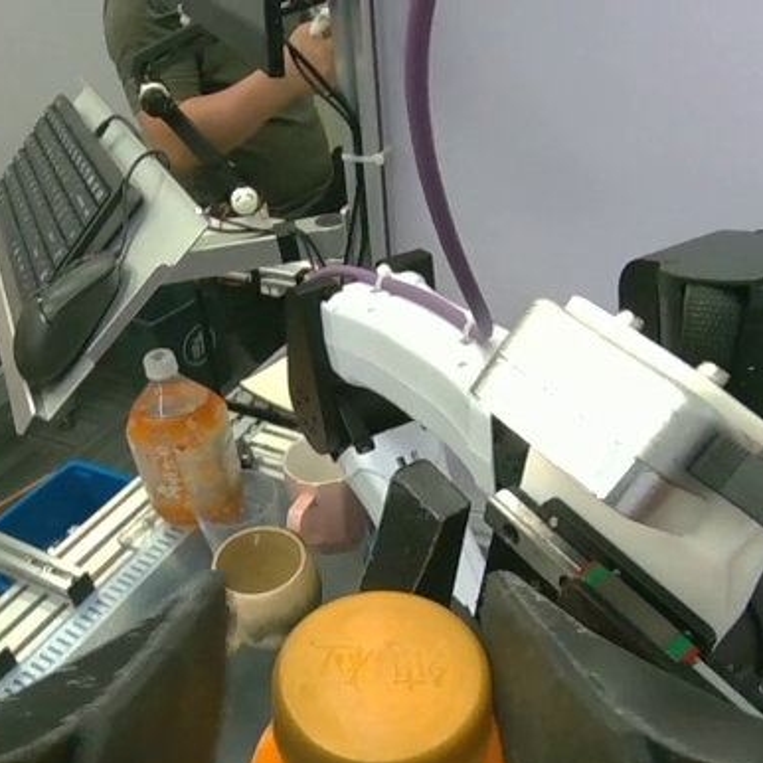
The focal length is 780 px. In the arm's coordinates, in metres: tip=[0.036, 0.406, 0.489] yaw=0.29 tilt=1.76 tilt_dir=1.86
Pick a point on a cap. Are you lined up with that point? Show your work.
Cap: pixel (382, 682)
Spot straight below the gripper: (350, 583)
Gap right in the picture ≈ 0.006 m
Gap up in the picture ≈ -0.023 m
Picture right, in the arm's axes = (cos(yaw), sin(yaw)) = (cos(0.29), sin(0.29)) = (0.958, 0.286)
Picture up, in the arm's axes = (-sin(yaw), cos(yaw)) = (-0.286, 0.958)
Move = gap right * picture right + gap up * picture up = 0.006 * (0.958, 0.286) + (-0.023) * (-0.286, 0.958) = (0.012, -0.020) m
New position = tip + move = (0.036, 0.406) + (0.012, -0.020) = (0.048, 0.386) m
Length of the move = sqrt(0.012^2 + (-0.020)^2) = 0.023 m
Lined up (within 0.02 m)? 0.023 >= 0.02, so no
